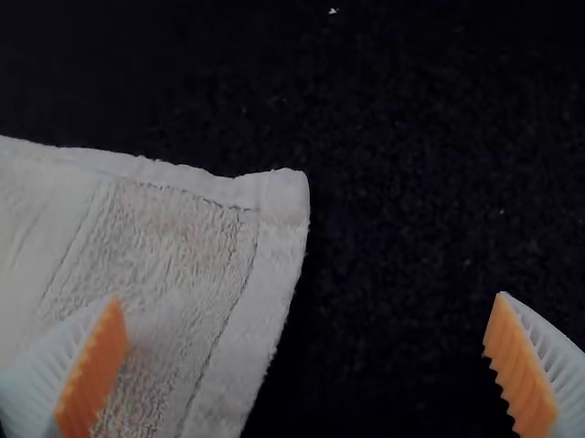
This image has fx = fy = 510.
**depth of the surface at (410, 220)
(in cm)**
12.8 cm

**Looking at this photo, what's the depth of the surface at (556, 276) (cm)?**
11.4 cm

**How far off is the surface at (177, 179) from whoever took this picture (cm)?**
14.4 cm

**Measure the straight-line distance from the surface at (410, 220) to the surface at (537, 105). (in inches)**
2.1 in

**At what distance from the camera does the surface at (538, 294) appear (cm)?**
11.4 cm

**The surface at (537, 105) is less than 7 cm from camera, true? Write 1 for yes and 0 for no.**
0

